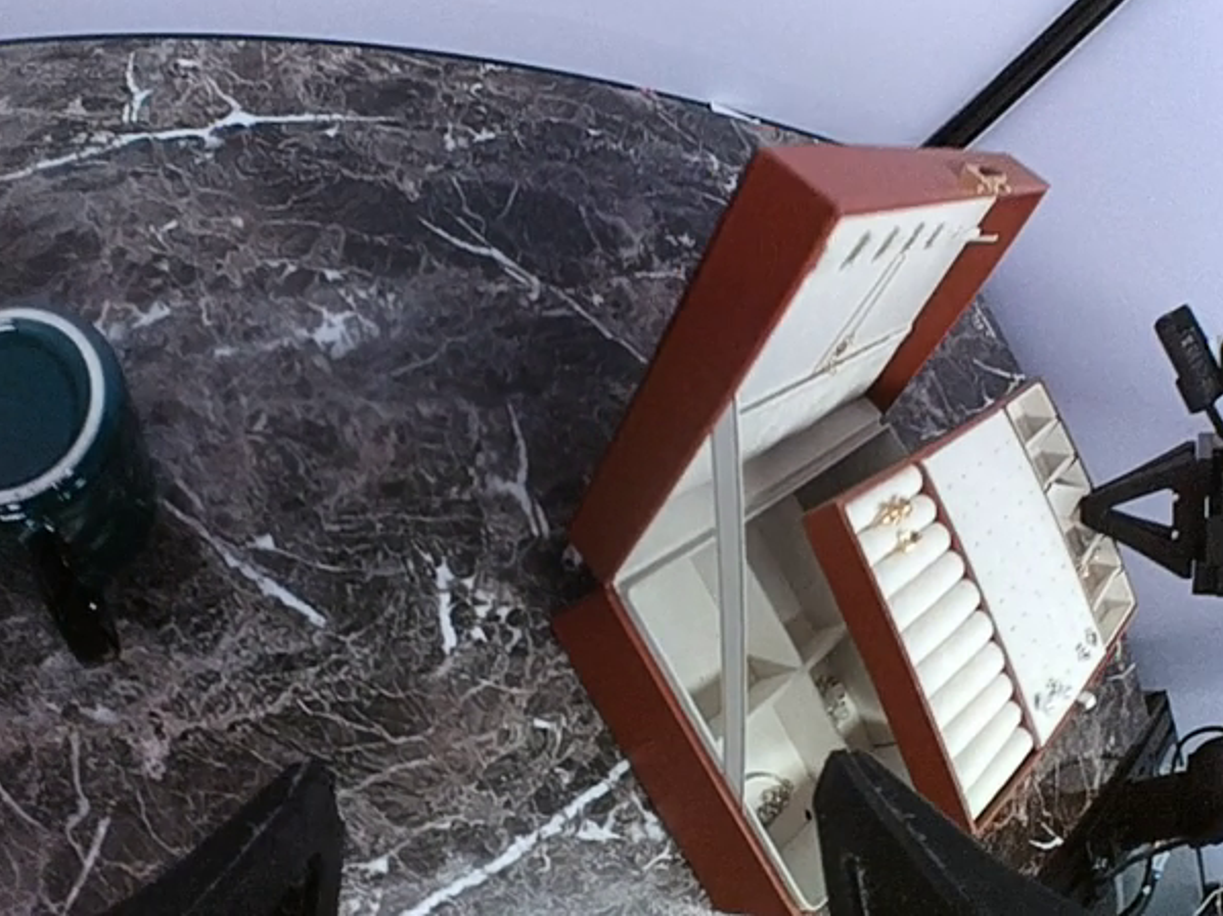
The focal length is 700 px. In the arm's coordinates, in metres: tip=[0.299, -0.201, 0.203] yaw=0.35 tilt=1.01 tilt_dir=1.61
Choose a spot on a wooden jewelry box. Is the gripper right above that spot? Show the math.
Wooden jewelry box: pixel (798, 342)
Going straight down, the gripper lands at: (362, 789)
Offset right in the image ≈ 0.120 m
Offset up in the image ≈ 0.156 m
Image right, in the arm's axes = (cos(yaw), sin(yaw)) = (cos(0.35), sin(0.35)) = (0.939, 0.343)
Image up, in the arm's axes = (-sin(yaw), cos(yaw)) = (-0.343, 0.939)
Move = offset right · image right + offset up · image up = 0.120 · (0.939, 0.343) + 0.156 · (-0.343, 0.939) = (0.059, 0.188) m
Goal = tip + move = (0.299, -0.201) + (0.059, 0.188) = (0.358, -0.013) m
Distance to move = √(0.059² + 0.188²) = 0.197 m
Lined up (within 0.02 m)? 0.197 ≥ 0.02, so no
